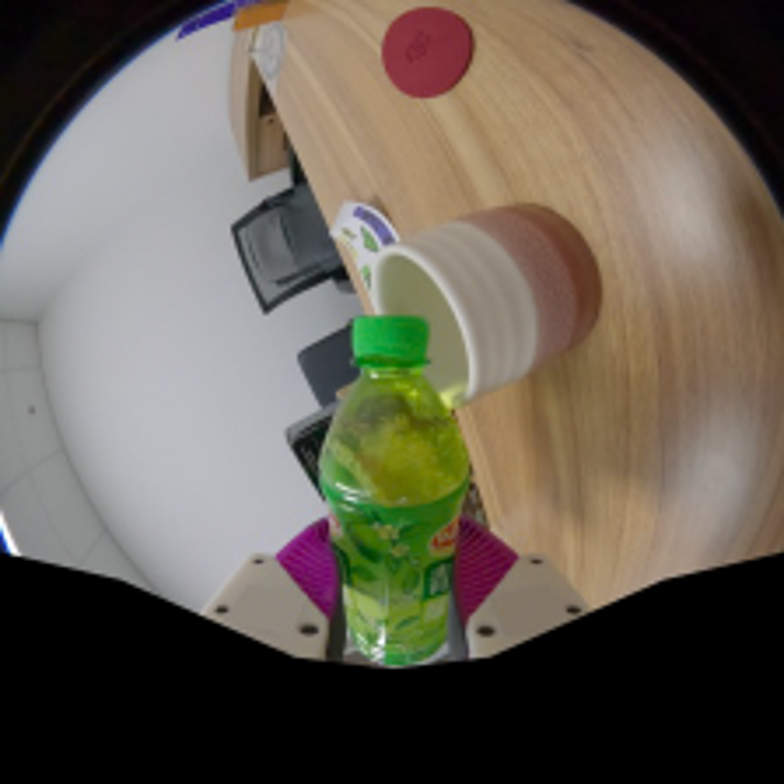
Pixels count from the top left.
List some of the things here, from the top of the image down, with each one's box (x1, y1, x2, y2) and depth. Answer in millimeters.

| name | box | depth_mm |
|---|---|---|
| black office chair | [231, 147, 354, 312] | 899 |
| white and pink cup | [371, 206, 602, 406] | 95 |
| black office chair | [298, 326, 360, 406] | 1234 |

